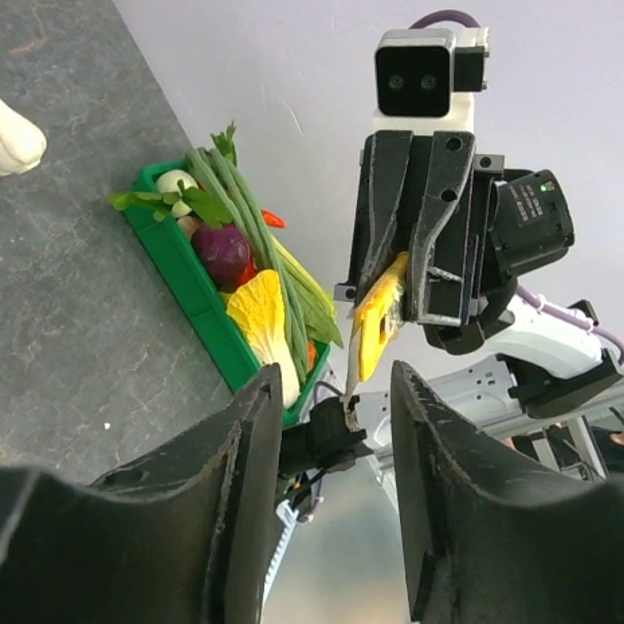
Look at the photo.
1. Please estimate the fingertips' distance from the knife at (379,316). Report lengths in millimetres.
34 millimetres from the fingertips.
